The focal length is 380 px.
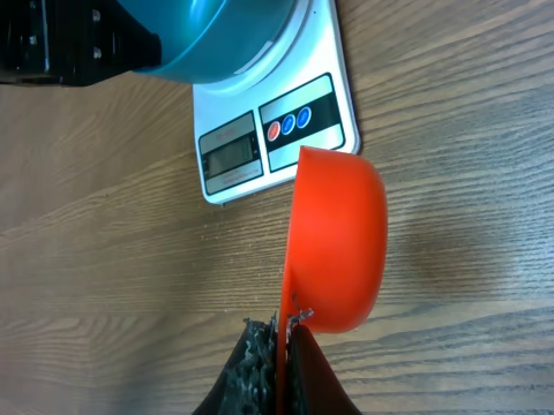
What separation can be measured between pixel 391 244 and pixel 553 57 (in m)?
0.136

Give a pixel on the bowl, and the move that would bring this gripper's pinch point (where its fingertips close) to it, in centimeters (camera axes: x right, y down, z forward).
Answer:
[222,35], offset (-3.7, -14.2, 13.9)

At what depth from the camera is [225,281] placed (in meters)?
0.328

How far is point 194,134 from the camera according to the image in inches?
15.16

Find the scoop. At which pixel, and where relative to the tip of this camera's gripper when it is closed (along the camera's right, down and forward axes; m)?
(343, 242), offset (0.014, -0.025, 0.000)

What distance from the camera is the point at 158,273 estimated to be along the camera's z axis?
1.281 ft

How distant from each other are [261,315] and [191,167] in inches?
6.63

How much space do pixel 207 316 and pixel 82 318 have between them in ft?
0.779

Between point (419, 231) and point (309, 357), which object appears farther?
point (419, 231)

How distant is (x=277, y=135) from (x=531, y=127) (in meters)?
0.165

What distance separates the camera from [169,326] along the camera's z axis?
36.8 centimetres

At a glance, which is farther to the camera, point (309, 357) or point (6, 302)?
point (6, 302)

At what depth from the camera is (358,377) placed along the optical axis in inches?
9.46

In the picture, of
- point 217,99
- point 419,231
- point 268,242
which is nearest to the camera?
point 419,231

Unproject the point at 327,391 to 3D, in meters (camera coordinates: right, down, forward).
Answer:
(0.008, 0.030, 0.061)

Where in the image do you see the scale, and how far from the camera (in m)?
(268, 133), 0.293 m

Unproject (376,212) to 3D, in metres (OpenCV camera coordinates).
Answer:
(0.027, 0.001, 0.101)

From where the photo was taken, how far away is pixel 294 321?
83 millimetres

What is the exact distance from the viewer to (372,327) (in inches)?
9.39

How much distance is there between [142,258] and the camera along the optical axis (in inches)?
16.26
